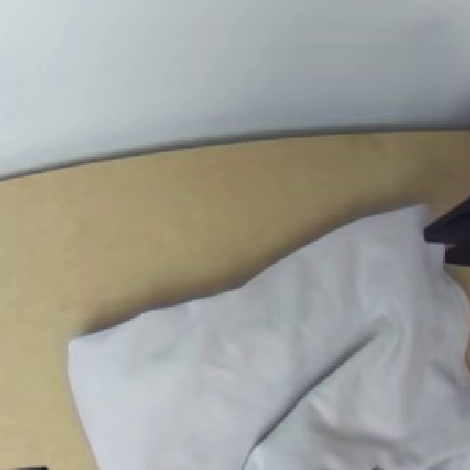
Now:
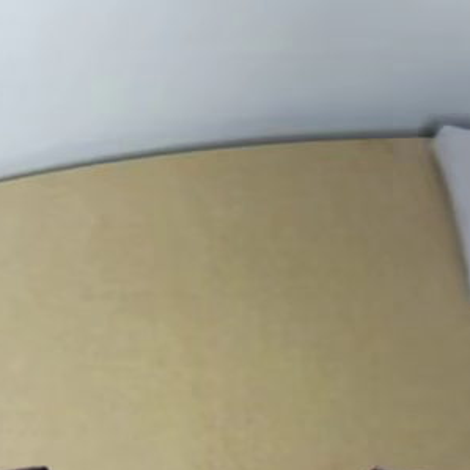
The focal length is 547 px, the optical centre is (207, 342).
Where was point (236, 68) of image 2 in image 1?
[216, 65]
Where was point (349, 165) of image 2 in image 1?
[334, 163]
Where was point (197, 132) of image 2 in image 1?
[177, 131]
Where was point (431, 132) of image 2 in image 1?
[418, 126]
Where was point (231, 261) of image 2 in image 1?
[213, 265]
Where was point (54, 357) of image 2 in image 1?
[33, 369]
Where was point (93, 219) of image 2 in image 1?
[71, 224]
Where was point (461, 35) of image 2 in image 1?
[448, 27]
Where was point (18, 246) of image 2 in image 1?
out of view
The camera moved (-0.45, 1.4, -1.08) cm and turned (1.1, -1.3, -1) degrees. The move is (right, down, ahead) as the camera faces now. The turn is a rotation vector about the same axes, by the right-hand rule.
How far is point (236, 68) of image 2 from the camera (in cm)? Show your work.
Match in image 1: (216, 65)
Lens distortion: too large to triangulate
Depth by eye ≈ 44.0 cm
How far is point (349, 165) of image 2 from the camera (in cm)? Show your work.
Match in image 1: (334, 163)
Lens distortion: too large to triangulate
Depth by eye ≈ 51.3 cm
